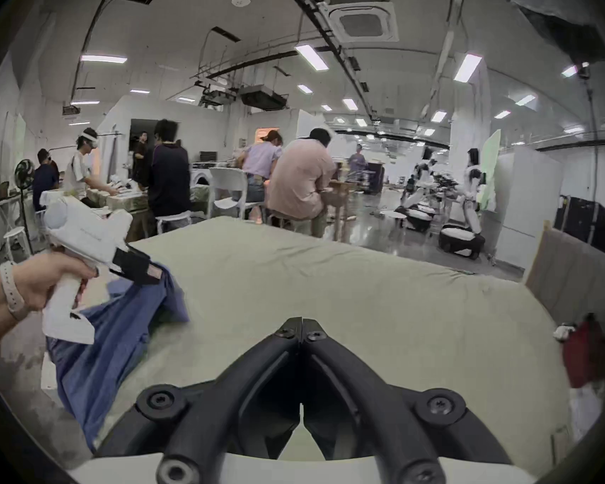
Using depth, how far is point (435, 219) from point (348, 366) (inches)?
148.8 in
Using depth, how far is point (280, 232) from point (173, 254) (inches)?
21.9 in
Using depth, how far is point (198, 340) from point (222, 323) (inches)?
2.9 in
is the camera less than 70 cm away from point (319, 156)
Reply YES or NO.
NO
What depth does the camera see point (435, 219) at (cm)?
302.5 cm
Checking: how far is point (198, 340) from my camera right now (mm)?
369 mm
